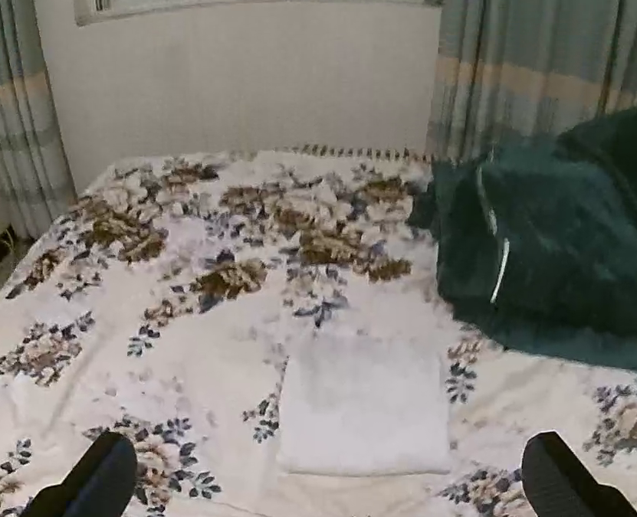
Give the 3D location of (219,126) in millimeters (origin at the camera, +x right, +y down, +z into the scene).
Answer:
(-367, -496, 1680)

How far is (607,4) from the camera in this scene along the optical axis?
1.103 meters

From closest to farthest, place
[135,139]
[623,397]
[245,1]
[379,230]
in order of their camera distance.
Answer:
[623,397] < [379,230] < [245,1] < [135,139]

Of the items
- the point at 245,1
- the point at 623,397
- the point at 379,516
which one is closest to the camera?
the point at 379,516

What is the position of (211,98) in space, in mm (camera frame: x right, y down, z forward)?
(-388, -592, 1622)

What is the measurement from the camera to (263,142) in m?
1.695

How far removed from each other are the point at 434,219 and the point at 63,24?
1.593m

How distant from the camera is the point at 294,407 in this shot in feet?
2.263

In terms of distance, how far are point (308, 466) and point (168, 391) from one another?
0.874ft

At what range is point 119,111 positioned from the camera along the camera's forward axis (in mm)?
1694

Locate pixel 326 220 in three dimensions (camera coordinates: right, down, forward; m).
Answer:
(0.018, -0.091, 1.109)

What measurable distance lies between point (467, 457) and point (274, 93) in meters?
1.350

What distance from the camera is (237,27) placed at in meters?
1.470

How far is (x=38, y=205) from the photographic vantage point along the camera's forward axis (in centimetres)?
181.5

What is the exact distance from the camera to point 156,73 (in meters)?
1.592

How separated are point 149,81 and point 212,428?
1.413 metres

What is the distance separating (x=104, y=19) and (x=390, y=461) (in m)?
1.750

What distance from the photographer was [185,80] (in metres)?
1.596

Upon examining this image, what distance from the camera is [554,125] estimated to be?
4.666ft

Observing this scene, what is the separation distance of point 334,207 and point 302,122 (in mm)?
607

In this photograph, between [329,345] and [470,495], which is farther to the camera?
[329,345]

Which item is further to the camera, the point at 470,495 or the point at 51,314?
the point at 51,314

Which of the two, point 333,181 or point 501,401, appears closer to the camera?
point 501,401
